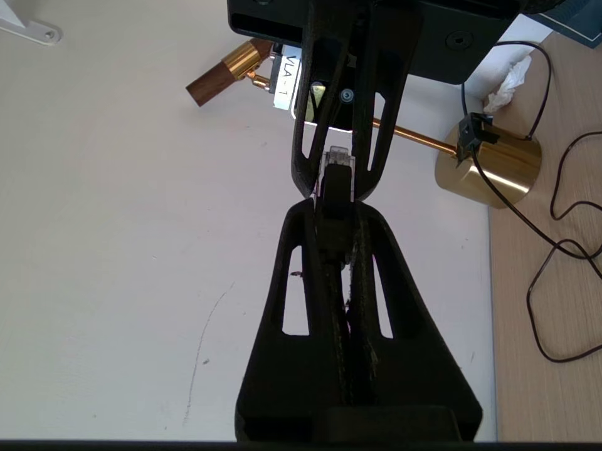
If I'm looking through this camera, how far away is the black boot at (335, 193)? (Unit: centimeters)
13.0 centimetres
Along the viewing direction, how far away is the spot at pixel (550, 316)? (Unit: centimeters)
50.0 centimetres
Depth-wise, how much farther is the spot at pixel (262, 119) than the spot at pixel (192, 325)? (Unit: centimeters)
18.7 centimetres
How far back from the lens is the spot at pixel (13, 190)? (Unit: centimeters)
50.4 centimetres
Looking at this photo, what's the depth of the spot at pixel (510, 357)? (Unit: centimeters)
53.9 centimetres
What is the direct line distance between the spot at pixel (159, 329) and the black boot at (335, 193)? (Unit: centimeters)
40.8 centimetres
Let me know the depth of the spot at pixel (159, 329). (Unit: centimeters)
47.2 centimetres
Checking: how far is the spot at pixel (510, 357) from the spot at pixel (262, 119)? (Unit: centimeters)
51.0 centimetres
